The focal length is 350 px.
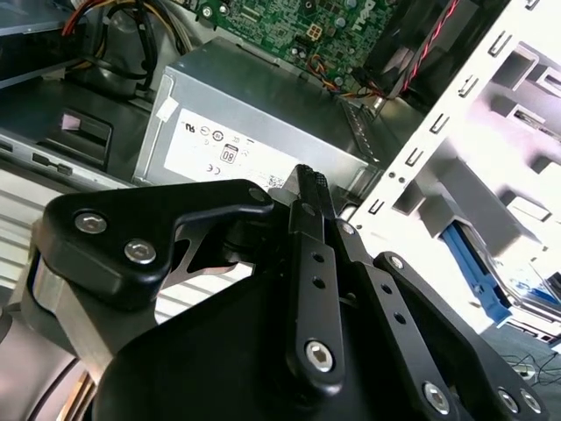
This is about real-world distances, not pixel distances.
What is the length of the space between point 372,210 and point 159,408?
18.3 centimetres

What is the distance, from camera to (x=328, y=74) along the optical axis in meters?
0.320

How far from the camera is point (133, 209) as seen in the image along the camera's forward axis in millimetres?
84

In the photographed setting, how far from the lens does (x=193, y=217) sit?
0.091 meters

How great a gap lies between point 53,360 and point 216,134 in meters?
0.346

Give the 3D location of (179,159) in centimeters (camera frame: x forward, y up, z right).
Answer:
(21.8, 3.1, -6.3)

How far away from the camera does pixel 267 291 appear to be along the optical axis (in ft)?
0.277

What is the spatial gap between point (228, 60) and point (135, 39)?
0.121 meters

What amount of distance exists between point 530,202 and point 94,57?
1.572ft

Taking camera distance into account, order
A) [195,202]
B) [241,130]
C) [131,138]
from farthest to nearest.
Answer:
[131,138]
[241,130]
[195,202]

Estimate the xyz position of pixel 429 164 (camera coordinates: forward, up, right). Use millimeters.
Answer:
(378, 48, 165)

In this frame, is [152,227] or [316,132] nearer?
[152,227]

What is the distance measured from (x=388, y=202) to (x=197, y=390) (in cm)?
17.8

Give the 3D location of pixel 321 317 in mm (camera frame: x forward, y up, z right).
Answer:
(72, -23, 9)

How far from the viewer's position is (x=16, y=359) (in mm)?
366

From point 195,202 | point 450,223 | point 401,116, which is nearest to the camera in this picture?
point 195,202

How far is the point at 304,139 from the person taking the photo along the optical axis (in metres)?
0.208

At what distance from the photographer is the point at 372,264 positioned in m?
0.116

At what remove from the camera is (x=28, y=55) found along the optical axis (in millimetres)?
252

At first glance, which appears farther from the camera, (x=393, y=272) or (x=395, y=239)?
(x=395, y=239)

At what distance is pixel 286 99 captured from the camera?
247 mm

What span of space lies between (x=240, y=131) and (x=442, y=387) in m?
0.171
